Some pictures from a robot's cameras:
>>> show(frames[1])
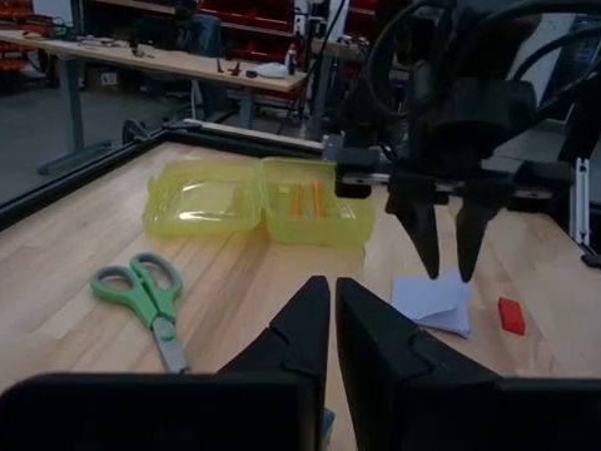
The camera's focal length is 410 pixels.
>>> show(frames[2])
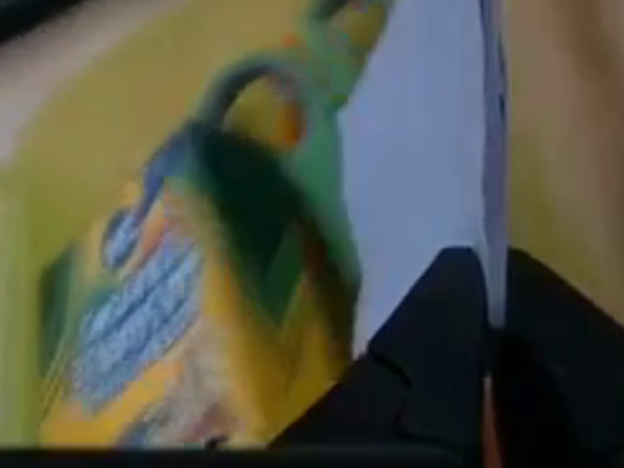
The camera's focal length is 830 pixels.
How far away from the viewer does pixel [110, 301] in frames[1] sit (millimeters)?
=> 368 mm.
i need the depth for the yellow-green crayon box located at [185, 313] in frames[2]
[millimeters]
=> 188 mm.
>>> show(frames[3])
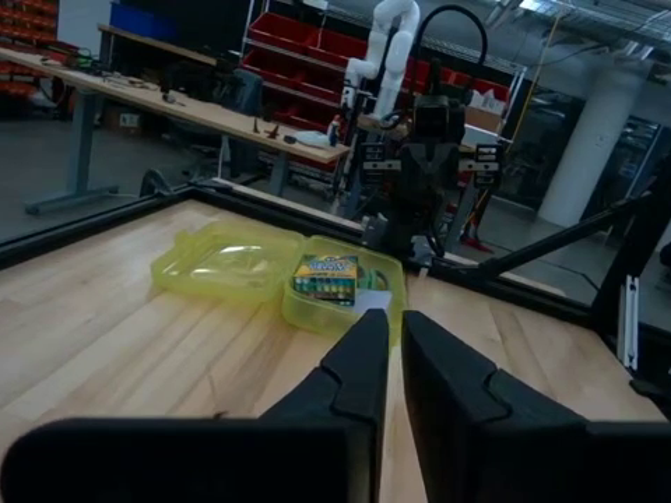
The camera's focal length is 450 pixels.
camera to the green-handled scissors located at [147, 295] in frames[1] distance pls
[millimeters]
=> 375 mm.
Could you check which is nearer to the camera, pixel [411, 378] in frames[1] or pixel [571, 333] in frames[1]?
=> Pixel [411, 378] in frames[1].
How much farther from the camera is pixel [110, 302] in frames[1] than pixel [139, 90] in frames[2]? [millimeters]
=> 98 mm.
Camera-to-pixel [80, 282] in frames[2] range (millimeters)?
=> 230 mm.
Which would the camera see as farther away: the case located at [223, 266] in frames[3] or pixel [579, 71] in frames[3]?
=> Pixel [579, 71] in frames[3].
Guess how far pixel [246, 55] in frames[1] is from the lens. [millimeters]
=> 3454 mm.
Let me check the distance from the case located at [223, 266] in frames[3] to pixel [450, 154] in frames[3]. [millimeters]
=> 341 mm.
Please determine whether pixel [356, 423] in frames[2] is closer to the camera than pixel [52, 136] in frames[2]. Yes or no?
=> Yes.
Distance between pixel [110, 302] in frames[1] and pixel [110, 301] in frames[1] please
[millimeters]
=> 2 mm.
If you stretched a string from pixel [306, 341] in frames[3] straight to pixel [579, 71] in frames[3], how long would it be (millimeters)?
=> 5353 mm.
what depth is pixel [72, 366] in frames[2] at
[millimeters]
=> 218 mm.
